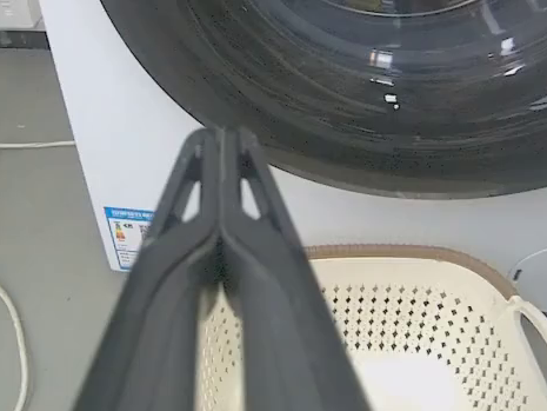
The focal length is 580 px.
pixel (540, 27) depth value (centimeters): 44
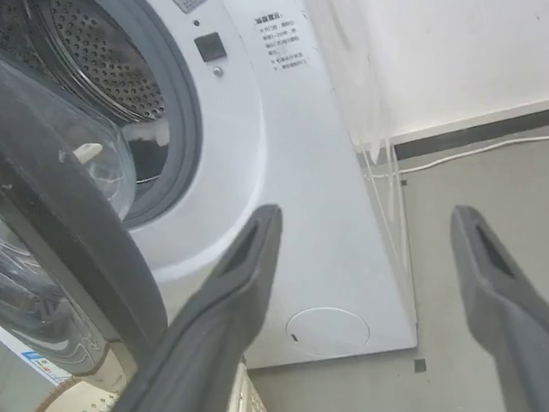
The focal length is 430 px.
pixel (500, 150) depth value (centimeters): 88
